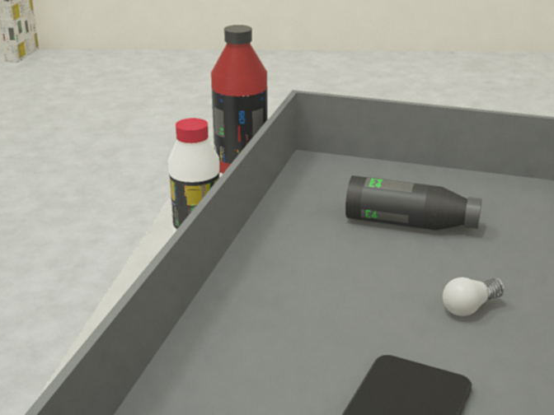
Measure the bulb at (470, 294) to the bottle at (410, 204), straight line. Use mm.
150 millimetres
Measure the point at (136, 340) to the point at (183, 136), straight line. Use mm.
219 millimetres
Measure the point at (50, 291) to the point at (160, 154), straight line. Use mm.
789 millimetres
